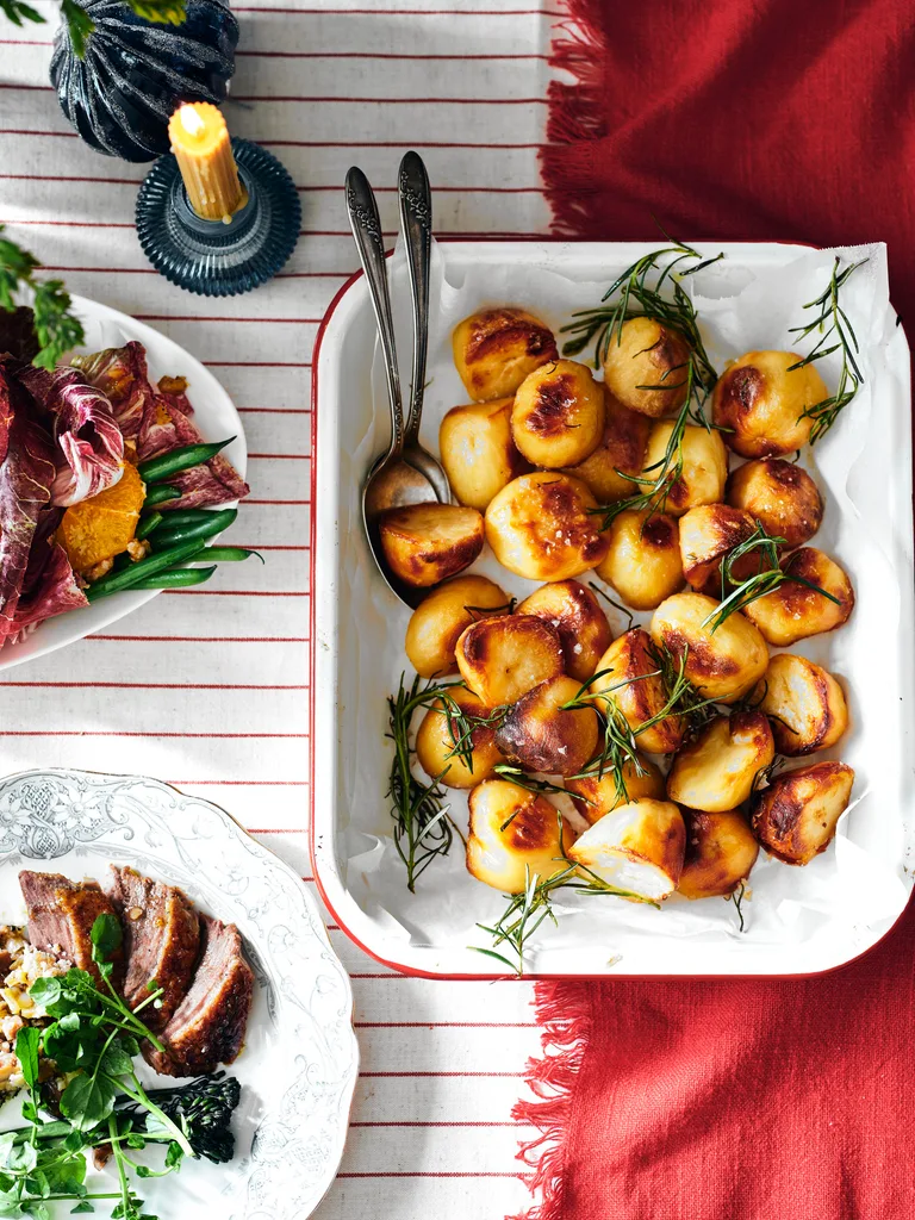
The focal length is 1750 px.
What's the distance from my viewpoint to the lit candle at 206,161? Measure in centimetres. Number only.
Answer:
88.2
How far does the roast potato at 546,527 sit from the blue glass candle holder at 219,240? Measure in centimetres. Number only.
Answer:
23.9
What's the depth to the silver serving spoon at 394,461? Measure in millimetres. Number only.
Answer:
950
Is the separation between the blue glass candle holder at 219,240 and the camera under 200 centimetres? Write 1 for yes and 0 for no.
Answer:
1
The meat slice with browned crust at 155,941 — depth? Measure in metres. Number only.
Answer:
0.964
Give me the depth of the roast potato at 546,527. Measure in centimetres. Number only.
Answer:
91.6
